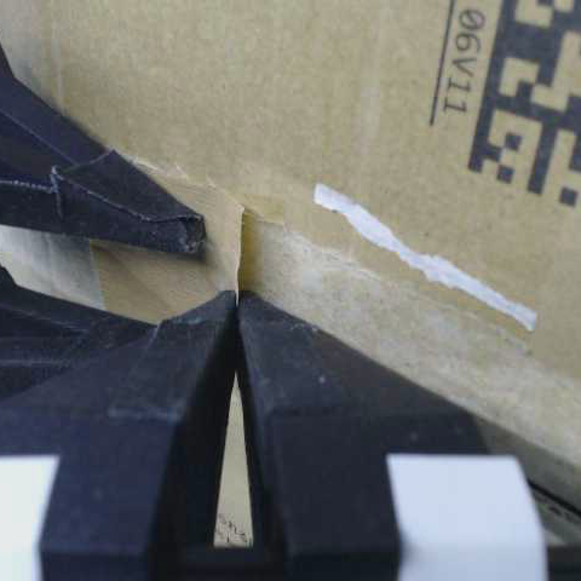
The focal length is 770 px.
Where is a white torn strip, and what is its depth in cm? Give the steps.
Pixel: (416, 258)
Edge pixels: (313, 192), (534, 327)
Span in pixels = √((534 − 313)² + (327 − 192)²) = 259 px
Actual span ≈ 4.5 cm
Depth = focal length × actual span / span in pixels = 770 × 4.5 / 259 = 13.4 cm
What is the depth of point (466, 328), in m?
0.126
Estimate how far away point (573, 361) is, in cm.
11.4
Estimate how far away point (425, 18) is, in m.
0.111
